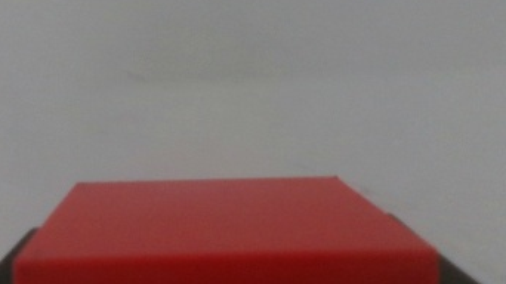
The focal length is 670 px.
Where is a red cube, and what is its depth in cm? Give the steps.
Pixel: (227, 271)
Endpoints: (14, 273), (438, 273)
Size in the image = 438 − 14 = 424 px
Real size ≈ 6.0 cm
Depth = focal length × real size / size in the image = 670 × 6.0 / 424 = 9.5 cm
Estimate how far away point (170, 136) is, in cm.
20.4
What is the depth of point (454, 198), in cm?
20.8
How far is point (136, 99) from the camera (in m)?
0.204
